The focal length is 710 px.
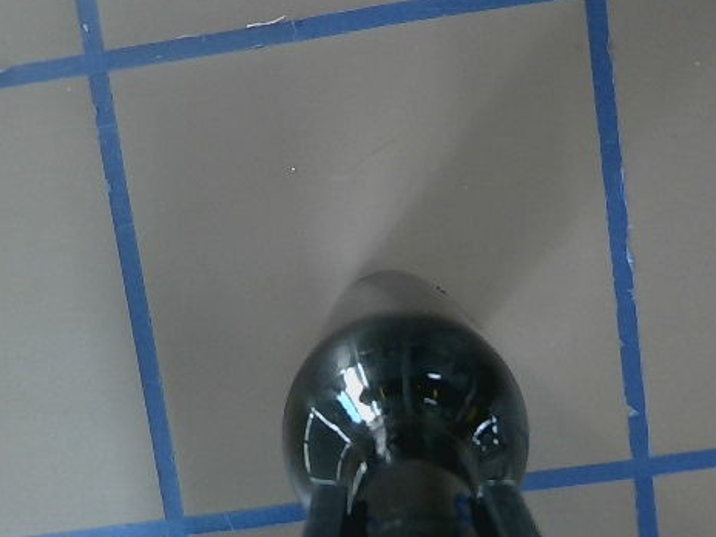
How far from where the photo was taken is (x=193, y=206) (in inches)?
13.98

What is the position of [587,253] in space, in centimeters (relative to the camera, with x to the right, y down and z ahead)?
(11.2, -0.7, 34.9)

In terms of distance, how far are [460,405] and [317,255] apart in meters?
0.180

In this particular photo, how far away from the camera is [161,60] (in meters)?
0.347

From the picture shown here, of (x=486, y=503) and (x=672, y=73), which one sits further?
(x=672, y=73)

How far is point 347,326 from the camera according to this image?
212mm

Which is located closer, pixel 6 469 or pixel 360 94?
pixel 360 94

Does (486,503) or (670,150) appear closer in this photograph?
(486,503)

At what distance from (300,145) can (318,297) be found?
0.247 feet

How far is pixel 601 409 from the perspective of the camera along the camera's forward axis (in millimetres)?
358

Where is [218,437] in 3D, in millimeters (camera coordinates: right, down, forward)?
(-72, 87, 369)

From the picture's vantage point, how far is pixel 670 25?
334 millimetres

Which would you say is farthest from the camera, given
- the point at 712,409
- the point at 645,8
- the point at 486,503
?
the point at 712,409

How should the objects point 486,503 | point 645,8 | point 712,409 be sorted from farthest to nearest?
1. point 712,409
2. point 645,8
3. point 486,503

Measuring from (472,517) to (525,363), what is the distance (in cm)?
22.4

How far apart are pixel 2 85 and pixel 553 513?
35.0cm

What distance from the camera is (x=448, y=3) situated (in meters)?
0.337

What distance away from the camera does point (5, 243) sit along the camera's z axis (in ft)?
1.188

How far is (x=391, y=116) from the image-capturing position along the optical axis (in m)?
0.345

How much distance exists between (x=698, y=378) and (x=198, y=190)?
0.871 ft

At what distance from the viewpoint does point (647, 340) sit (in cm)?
35.2

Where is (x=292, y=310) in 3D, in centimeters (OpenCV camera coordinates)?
(-3.3, 2.1, 35.9)

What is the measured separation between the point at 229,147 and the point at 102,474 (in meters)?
0.183
